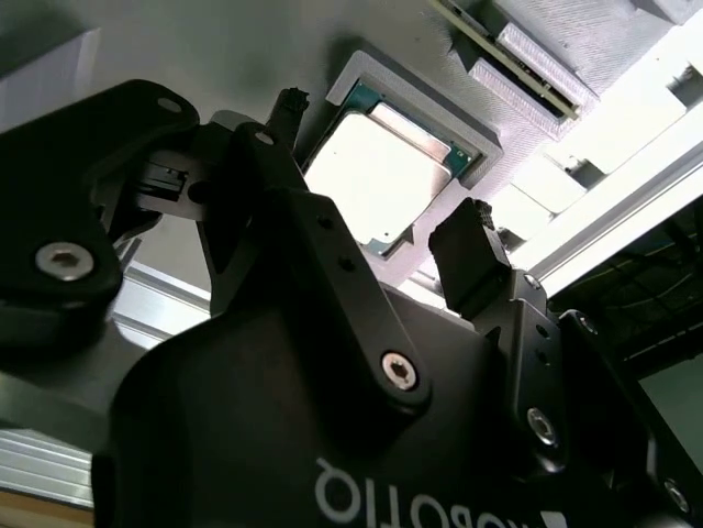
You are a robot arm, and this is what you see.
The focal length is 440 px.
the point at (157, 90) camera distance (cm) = 10.3
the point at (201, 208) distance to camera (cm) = 11.6
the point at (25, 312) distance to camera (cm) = 5.4
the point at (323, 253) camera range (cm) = 8.3
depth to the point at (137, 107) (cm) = 9.5
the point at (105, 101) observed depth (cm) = 9.1
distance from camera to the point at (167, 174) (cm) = 10.0
